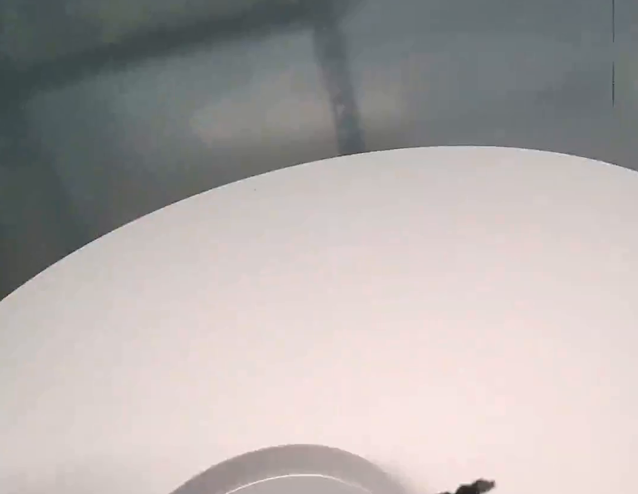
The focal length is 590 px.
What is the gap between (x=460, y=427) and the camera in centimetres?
38.1

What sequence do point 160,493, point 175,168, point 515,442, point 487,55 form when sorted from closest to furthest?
point 515,442
point 160,493
point 487,55
point 175,168

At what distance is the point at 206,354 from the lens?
1.795 ft

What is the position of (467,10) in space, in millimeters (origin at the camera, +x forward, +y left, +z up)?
(914, -221, 373)

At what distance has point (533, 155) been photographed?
2.576ft

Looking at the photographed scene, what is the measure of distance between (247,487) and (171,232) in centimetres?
50.5

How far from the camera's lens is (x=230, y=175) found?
3.705 ft

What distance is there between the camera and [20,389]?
1.901 ft

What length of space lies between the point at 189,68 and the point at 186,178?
19.8 centimetres

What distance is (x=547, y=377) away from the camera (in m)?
0.402

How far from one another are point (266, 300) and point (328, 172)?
338 millimetres

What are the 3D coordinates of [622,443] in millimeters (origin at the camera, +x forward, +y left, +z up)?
(327, -190, -120)

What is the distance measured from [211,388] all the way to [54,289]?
360 mm

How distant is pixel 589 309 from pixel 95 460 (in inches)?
16.50

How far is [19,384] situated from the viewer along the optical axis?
0.587m

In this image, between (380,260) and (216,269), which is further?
(216,269)

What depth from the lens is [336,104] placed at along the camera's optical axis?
1033mm

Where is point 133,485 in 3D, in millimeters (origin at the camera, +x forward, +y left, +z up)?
(419, 139, -168)

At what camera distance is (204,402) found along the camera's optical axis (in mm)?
484

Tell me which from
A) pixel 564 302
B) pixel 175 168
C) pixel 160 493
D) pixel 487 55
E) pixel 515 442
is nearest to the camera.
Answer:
pixel 515 442

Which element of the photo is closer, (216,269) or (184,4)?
(216,269)

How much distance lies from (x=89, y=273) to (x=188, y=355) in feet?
0.955

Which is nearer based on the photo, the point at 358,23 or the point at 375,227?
the point at 375,227
